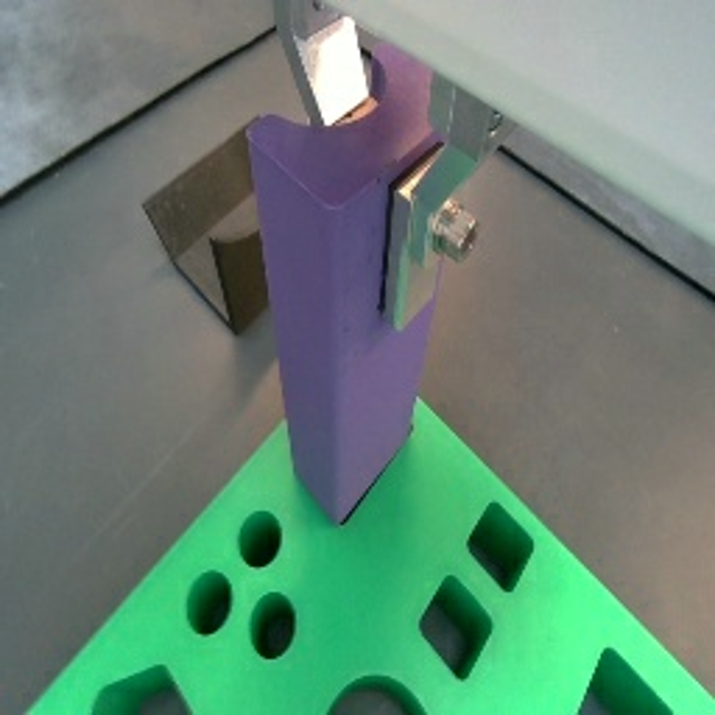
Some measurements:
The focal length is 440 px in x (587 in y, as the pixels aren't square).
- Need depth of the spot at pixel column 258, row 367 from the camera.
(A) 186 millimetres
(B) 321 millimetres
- (B)
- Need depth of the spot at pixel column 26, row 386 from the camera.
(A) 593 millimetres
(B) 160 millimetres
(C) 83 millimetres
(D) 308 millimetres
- (D)
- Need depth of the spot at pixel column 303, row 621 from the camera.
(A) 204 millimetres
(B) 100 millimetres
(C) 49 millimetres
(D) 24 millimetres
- (A)
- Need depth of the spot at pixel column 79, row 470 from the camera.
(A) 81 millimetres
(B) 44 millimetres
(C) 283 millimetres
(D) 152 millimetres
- (C)
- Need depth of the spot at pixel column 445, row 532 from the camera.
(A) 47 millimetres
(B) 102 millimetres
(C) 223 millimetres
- (C)
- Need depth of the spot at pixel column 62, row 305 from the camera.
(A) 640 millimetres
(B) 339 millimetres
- (B)
